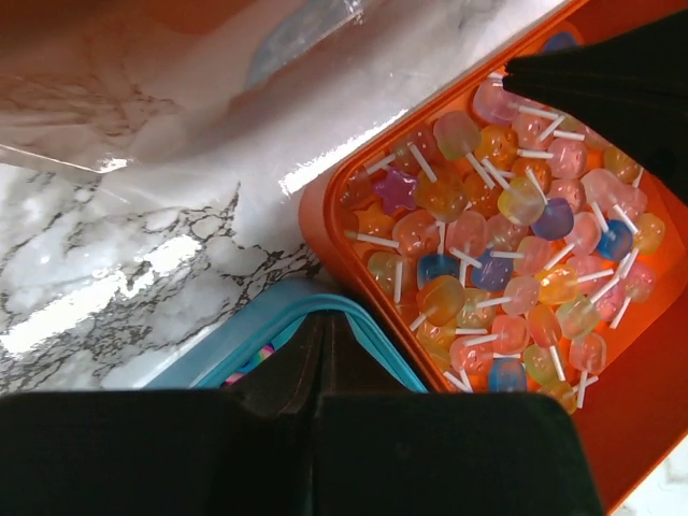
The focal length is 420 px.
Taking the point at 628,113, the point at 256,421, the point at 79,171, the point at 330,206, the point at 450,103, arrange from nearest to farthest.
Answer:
the point at 256,421
the point at 628,113
the point at 330,206
the point at 79,171
the point at 450,103

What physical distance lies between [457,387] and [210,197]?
0.147 m

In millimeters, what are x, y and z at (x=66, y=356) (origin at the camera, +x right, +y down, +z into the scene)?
(-114, 38, 169)

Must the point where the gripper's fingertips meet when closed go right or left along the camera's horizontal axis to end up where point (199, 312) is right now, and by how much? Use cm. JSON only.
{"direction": "left", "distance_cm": 5.7}

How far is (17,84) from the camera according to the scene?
15.7cm

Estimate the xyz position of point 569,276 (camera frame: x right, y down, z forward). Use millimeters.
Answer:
(118, 7, 222)

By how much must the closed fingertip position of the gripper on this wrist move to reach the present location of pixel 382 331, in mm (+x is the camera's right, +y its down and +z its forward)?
(20, 7, 9)

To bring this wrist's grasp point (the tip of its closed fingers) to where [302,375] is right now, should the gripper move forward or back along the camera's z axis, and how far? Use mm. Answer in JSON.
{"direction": "back", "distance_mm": 63}

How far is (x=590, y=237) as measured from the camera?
0.225 m

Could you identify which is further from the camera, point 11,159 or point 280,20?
point 280,20

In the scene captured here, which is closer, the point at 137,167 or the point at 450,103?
the point at 137,167

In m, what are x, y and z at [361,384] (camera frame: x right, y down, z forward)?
(0.003, 0.023, 0.081)

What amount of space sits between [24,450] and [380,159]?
17.6 cm

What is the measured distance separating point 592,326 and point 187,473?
0.248 m

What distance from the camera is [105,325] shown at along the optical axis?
0.172 metres

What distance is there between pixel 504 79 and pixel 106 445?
166 millimetres

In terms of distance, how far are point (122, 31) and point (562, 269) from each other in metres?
0.231

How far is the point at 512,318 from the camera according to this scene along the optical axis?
0.706 ft

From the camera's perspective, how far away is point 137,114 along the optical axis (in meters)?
0.169

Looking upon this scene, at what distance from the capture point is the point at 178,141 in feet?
0.570

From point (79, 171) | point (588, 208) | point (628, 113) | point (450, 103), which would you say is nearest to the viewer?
point (628, 113)

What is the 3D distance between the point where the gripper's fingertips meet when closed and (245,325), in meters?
0.031

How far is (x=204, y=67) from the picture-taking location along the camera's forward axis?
17.4 centimetres

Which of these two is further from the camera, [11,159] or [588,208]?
[588,208]

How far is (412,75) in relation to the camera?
0.652 ft

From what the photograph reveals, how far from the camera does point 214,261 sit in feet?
0.595

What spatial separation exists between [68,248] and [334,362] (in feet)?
0.437
